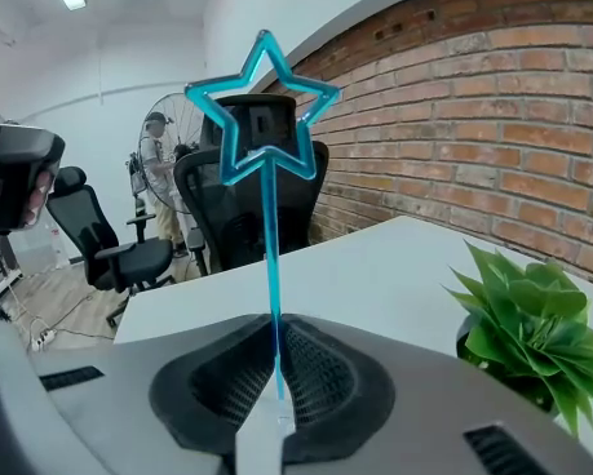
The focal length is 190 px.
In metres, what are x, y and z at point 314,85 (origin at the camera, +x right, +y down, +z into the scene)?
(0.011, -0.080, 0.087)

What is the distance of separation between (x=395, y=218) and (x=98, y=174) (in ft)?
10.28

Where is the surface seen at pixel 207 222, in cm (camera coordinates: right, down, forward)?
(-30.4, -4.9, 62.5)

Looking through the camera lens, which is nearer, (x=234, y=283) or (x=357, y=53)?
(x=234, y=283)

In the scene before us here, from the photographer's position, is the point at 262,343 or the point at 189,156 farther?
the point at 189,156

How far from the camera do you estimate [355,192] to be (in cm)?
80.2

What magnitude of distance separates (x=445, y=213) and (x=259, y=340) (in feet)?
2.09

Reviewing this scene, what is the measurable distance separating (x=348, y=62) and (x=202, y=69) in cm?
259.0

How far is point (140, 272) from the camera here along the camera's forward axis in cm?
98.7

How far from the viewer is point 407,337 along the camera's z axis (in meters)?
0.23

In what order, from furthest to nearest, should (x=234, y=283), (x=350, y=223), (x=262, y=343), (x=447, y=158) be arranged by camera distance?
1. (x=350, y=223)
2. (x=447, y=158)
3. (x=234, y=283)
4. (x=262, y=343)

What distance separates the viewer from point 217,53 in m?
1.45

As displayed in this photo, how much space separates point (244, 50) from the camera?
98.1 cm

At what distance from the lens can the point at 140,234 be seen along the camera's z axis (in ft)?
4.28

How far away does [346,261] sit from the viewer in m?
0.42

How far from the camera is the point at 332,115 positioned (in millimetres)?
767

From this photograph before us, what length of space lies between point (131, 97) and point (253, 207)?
271.7cm

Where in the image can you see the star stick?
(271, 271)
